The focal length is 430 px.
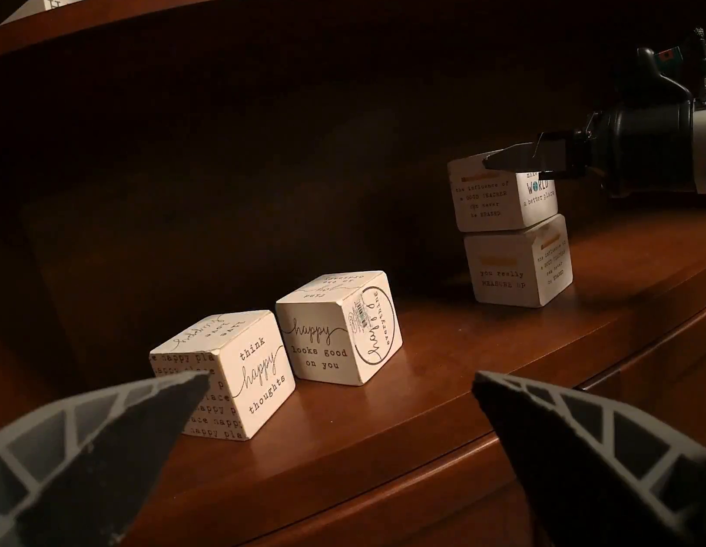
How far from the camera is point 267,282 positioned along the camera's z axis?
1.770 feet

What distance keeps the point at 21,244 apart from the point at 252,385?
1.068 ft

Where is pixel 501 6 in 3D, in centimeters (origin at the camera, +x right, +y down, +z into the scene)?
(14.1, -25.1, 37.1)

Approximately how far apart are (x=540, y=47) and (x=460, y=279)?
389 millimetres

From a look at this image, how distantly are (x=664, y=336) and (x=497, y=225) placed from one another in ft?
0.60

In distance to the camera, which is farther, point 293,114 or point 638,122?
point 293,114

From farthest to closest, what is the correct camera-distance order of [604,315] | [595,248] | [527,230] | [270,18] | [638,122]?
1. [595,248]
2. [527,230]
3. [604,315]
4. [638,122]
5. [270,18]

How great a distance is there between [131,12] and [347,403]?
0.30 meters

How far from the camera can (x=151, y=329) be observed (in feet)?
1.65

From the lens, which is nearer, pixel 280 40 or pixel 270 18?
pixel 270 18

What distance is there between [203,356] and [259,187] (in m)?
0.28

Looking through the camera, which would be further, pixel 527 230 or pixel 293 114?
pixel 293 114

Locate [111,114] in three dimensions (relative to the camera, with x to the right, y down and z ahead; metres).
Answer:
(-0.238, -0.157, 0.387)

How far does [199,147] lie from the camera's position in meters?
0.49

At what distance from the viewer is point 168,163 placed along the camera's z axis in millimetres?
479

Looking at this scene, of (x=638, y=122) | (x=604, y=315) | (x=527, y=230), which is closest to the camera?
(x=638, y=122)

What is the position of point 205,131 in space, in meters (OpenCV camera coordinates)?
(-0.176, -0.169, 0.486)

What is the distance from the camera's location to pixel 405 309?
49.3cm

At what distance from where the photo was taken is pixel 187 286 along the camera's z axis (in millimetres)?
509

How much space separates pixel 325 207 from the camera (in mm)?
549

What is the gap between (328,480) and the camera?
27.3 centimetres

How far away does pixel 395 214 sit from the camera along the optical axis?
0.58 m

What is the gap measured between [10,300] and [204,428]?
0.783 ft
